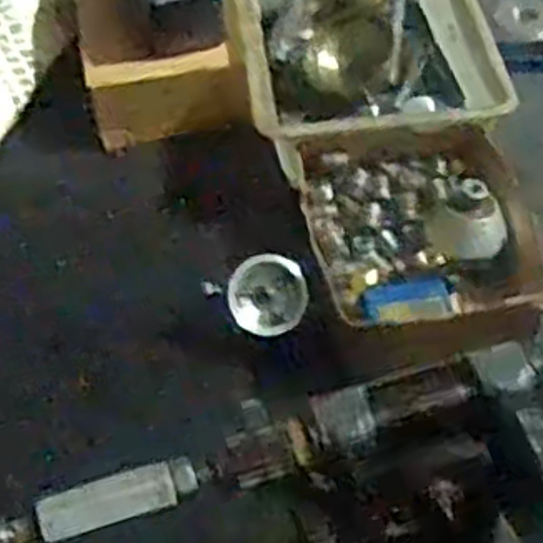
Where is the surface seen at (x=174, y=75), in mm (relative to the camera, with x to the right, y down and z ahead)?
(-67, -138, 705)

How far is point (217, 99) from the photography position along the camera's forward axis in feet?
2.332

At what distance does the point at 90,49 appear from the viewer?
711mm

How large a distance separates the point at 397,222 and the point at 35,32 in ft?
1.074

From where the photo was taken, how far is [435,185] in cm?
64.5

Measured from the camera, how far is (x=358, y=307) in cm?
59.5

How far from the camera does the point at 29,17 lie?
2.539 feet

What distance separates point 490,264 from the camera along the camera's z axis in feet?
1.981

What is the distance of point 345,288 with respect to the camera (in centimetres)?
60.5

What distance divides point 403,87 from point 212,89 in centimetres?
13.8

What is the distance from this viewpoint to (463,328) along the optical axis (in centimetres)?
57.8

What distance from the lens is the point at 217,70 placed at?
70.5 centimetres

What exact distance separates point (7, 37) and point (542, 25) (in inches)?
16.31

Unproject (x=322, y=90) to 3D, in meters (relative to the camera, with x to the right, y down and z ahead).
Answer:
(0.038, -0.131, 0.713)

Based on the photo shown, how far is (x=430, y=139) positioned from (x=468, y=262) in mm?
90

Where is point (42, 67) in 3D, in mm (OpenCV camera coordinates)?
(-169, -153, 760)

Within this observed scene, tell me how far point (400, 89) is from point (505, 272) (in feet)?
0.603

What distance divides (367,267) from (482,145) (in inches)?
4.38
